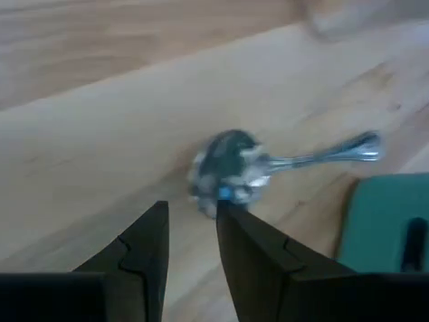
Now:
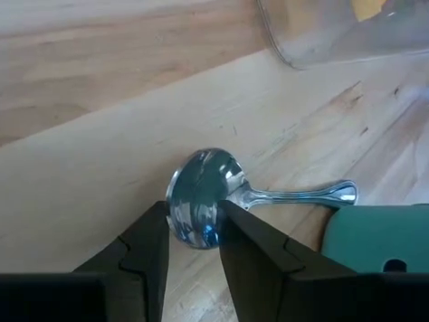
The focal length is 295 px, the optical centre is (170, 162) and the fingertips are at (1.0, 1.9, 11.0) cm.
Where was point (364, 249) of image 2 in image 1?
[389, 209]
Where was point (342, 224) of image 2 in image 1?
[370, 188]
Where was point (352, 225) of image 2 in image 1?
[379, 189]
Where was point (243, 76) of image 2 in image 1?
[279, 44]
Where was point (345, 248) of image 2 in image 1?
[372, 209]
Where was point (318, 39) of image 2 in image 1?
[349, 15]
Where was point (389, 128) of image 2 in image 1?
[424, 108]
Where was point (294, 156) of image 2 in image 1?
[323, 123]
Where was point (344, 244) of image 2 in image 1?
[371, 206]
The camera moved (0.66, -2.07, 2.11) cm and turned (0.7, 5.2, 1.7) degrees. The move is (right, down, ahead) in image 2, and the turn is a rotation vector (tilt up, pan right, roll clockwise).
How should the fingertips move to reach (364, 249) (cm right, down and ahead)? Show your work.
In image 1: (389, 209)
Lens distortion: small
Without the rotation = (389, 209) rotated by (-0.7, -5.2, -1.7) degrees = (352, 204)
Shift in y = 204 - 249 = -45 px
Pixels from centre = 204 - 162 = 42 px
Depth = (focal length × move down - pixels from centre × move ahead) / shift = (295 × (-2.07) - 42 × 2.11) / (-45) = (-610.65 - 88.62) / (-45) = -699.27 / (-45) = 15.5 cm
Right of the camera = (x - centre x) × depth / focal length = (364 - 170) × 15.5 / 295 = 10.2 cm
Down from the camera = (y - centre y) × depth / focal length = (249 - 162) × 15.5 / 295 = 4.6 cm
Offset = (right, down, depth) - fingertips = (10.2, 4.6, 15.5) - (1.0, 1.9, 11.0) = (9.2, 2.7, 4.5) cm
Between the fingers? no
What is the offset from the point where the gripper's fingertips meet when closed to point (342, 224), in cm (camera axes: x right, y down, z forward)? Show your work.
In image 1: (370, 188)
Lens distortion: small
Without the rotation = (370, 188) rotated by (-0.7, -5.2, -1.7) degrees = (334, 185)
Shift in y = 185 - 224 = -39 px
Pixels from centre = 185 - 162 = 23 px
Depth = (focal length × move down - pixels from centre × move ahead) / shift = (295 × (-2.07) - 23 × 2.11) / (-39) = (-610.65 - 48.53) / (-39) = -659.18 / (-39) = 16.9 cm
Right of the camera ≈ 10.0 cm
Down from the camera ≈ 3.6 cm
Offset = (right, down, depth) - fingertips = (10.0, 3.6, 16.9) - (1.0, 1.9, 11.0) = (9.0, 1.7, 5.9) cm
Between the fingers? no
